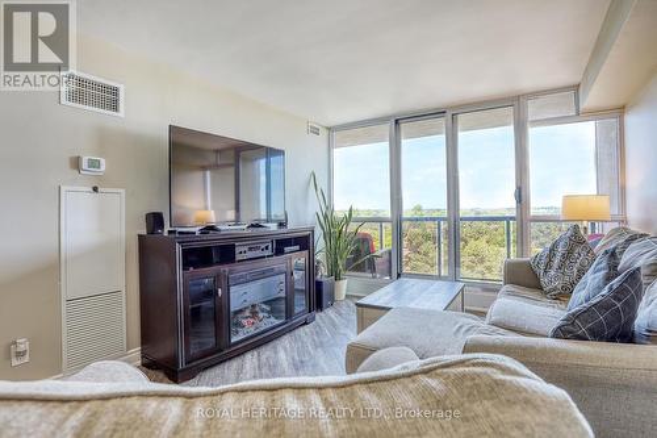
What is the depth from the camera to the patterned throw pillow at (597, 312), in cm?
102.9
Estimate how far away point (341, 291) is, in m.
4.176
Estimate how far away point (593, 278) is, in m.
1.511
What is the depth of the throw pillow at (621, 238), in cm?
216.2
